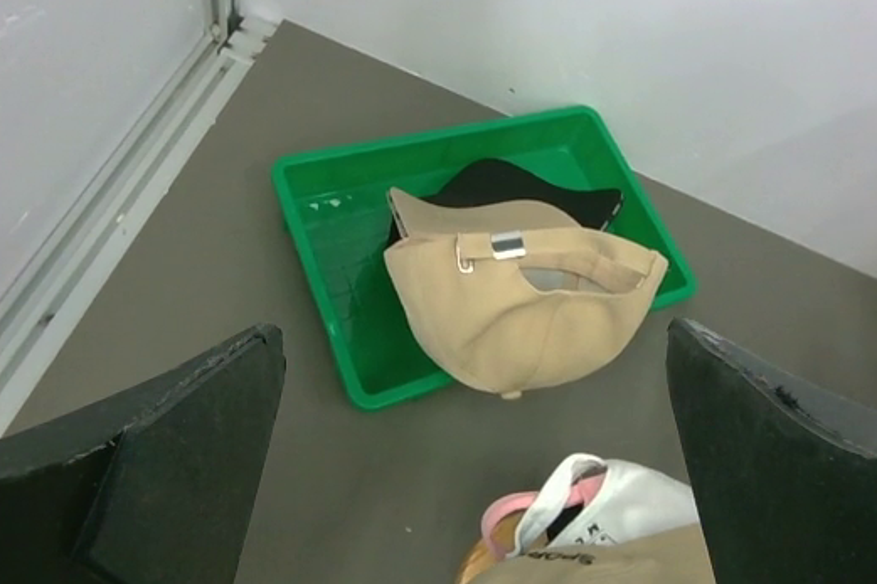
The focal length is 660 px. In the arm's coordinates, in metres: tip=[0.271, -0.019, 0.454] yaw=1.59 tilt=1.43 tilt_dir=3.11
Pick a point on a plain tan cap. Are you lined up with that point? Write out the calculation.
Plain tan cap: at (520, 300)
Going straight down, the gripper lands at: (299, 558)
Error right in the image ~ 0.105 m
Error up in the image ~ 0.136 m
Image right, in the arm's axes = (cos(yaw), sin(yaw)) = (cos(1.59), sin(1.59)) = (-0.019, 1.000)
Image up, in the arm's axes = (-sin(yaw), cos(yaw)) = (-1.000, -0.019)
Move = error right * image right + error up * image up = 0.105 * (-0.019, 1.000) + 0.136 * (-1.000, -0.019) = (-0.138, 0.102) m
Target = tip + move = (0.271, -0.019) + (-0.138, 0.102) = (0.133, 0.083) m
Length of the move = sqrt((-0.138)**2 + 0.102**2) = 0.172 m
Lined up (within 0.02 m)? 0.172 >= 0.02, so no
